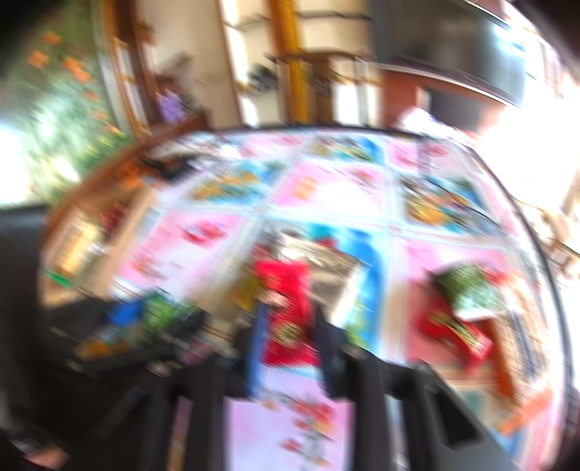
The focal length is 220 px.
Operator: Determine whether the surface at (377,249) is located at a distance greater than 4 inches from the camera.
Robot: Yes
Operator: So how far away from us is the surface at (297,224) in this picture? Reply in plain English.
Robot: Roughly 9.0 inches.
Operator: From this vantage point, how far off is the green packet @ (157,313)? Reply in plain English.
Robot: 5.3 inches from the camera.
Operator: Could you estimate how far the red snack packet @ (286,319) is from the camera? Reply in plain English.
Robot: Estimated at 4.7 inches.
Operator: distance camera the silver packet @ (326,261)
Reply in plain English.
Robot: Close to 6.1 inches.
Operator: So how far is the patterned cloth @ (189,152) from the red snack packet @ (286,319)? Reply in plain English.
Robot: I'd say 14.7 inches.
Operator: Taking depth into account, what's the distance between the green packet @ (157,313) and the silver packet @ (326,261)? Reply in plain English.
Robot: They're about 5.0 inches apart.
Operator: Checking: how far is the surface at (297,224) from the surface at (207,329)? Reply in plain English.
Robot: Just about 5.3 inches.
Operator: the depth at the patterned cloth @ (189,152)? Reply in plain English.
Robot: About 14.2 inches from the camera.
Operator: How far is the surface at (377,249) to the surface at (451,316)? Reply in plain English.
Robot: Roughly 3.6 inches.
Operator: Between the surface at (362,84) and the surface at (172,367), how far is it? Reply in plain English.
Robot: They're about 42.5 inches apart.
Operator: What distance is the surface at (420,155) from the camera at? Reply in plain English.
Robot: That's 12.6 inches.
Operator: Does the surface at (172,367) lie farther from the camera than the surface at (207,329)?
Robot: No
